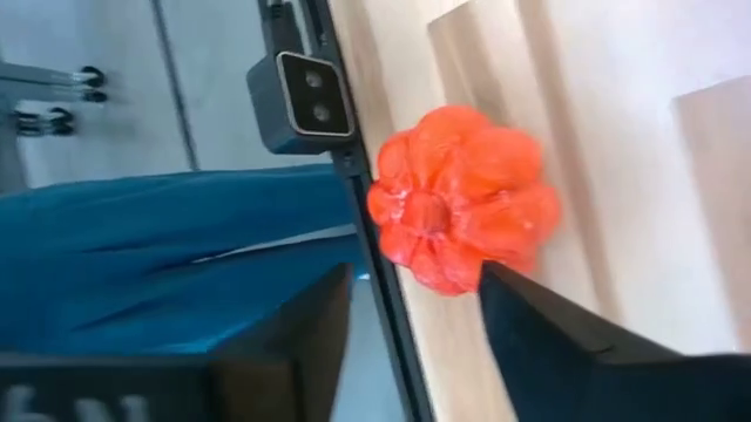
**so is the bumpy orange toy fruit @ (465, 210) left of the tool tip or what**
No.

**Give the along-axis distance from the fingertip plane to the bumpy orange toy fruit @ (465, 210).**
~0.032 m.

